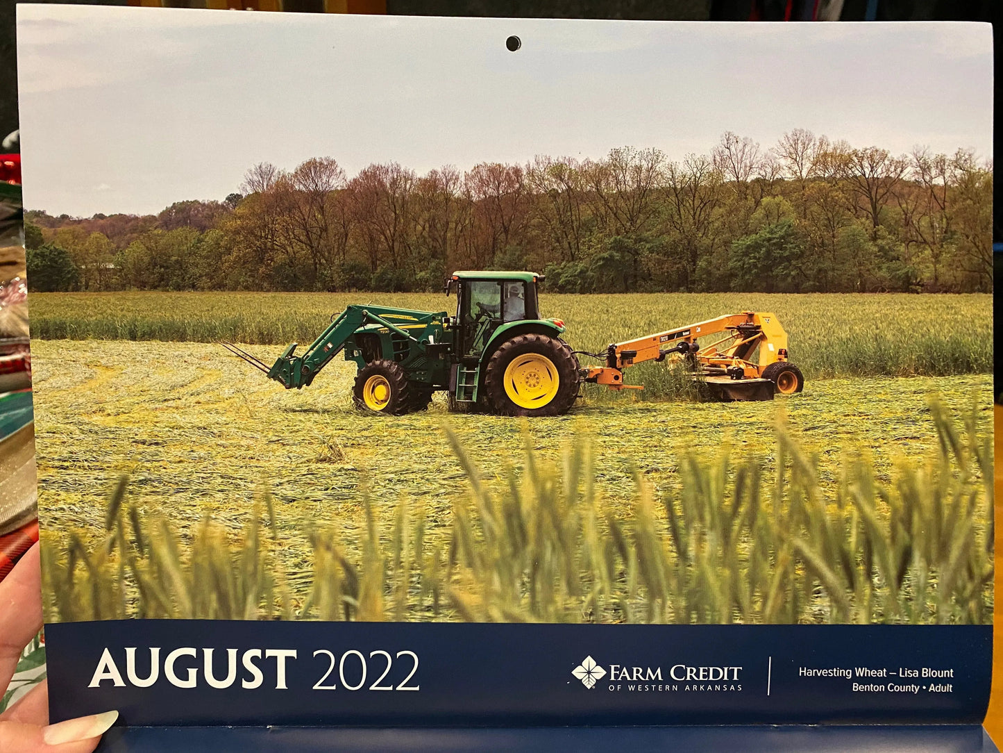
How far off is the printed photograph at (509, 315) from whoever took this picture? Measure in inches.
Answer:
I'd estimate 14.9 inches.
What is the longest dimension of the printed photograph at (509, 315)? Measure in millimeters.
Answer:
278 millimeters, roughly.
